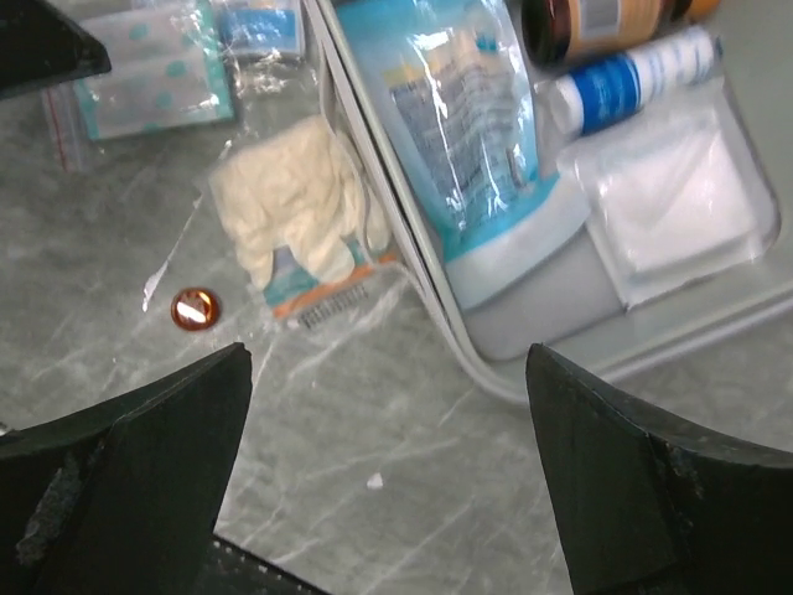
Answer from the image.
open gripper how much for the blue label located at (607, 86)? Maybe 3.1 cm.
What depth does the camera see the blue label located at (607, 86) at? 25.7 cm or so.
